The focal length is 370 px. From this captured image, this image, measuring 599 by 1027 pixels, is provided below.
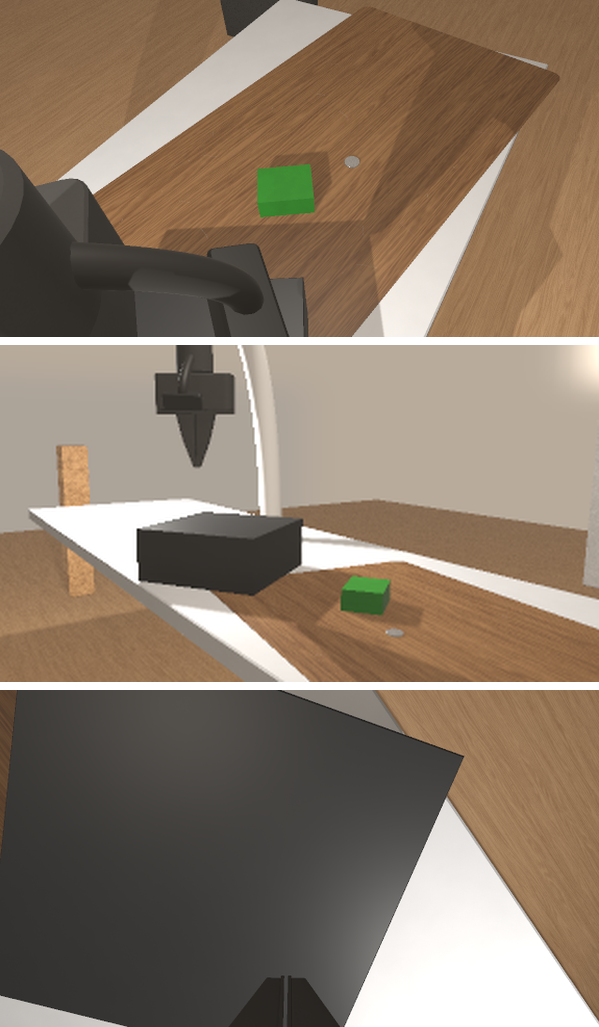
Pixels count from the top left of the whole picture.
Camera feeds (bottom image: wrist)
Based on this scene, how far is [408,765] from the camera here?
171mm

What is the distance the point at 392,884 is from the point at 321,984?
0.069m

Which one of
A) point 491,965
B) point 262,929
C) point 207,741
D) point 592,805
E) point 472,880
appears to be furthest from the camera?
point 592,805

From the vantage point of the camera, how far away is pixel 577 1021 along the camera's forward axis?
1.042ft

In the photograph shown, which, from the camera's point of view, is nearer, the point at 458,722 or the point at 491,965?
the point at 491,965

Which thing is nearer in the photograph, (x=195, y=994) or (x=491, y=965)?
(x=195, y=994)

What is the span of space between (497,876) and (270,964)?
0.607 ft

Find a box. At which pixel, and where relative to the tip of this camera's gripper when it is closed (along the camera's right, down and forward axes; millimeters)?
(203, 850), offset (-43, -40, 81)

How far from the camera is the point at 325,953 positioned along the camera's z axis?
0.654 ft

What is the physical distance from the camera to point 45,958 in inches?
7.77

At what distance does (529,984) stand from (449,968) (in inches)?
2.77

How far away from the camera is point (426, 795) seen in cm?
17.5

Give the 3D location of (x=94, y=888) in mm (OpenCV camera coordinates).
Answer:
(-102, 15, 186)

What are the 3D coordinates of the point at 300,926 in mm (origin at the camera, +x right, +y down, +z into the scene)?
(0, 36, 194)

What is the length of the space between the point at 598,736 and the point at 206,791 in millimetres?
1024

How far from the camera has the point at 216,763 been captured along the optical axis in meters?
0.169

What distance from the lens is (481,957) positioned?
0.974ft

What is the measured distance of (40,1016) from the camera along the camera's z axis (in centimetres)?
30.6
